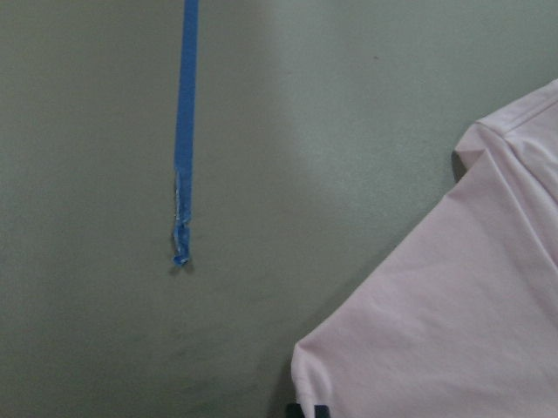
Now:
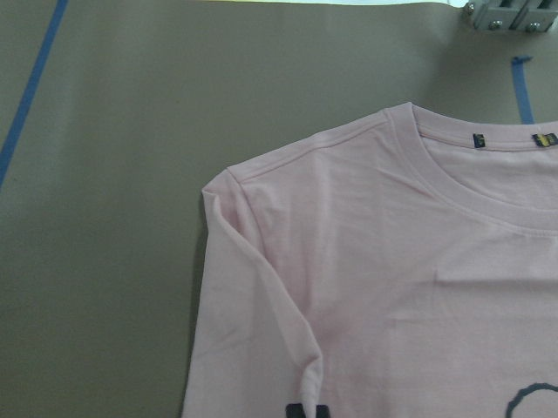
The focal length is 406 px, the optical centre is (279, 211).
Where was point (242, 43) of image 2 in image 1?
out of view
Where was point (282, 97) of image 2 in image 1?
[497, 47]
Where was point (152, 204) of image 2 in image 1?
[401, 169]
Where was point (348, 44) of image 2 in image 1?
out of view
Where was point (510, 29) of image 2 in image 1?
out of view
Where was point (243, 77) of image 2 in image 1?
[443, 29]
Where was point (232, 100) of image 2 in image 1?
[442, 52]
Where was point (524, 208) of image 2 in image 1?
out of view
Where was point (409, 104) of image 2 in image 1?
out of view
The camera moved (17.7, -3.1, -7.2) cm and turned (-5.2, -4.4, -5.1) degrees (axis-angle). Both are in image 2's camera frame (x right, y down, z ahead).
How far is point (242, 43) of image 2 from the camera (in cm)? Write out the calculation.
Match in image 1: out of view, so can't triangulate
Estimated depth ≈ 34.7 cm
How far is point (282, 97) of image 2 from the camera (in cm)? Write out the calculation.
Match in image 1: (497, 47)
Lens distortion: small
Without the rotation = (497, 47) rotated by (5.2, 4.4, 5.1) degrees = (566, 17)
Shift in x = 566 − 282 = 284 px
Pixels from centre = 566 − 279 = 287 px
Depth = (focal length × move right − pixels from centre × move ahead) ÷ shift = (406 × 17.7 − 287 × (-7.2)) ÷ 284 = (7186.2 − (-2066.4)) ÷ 284 = 9252.6 ÷ 284 = 32.6 cm
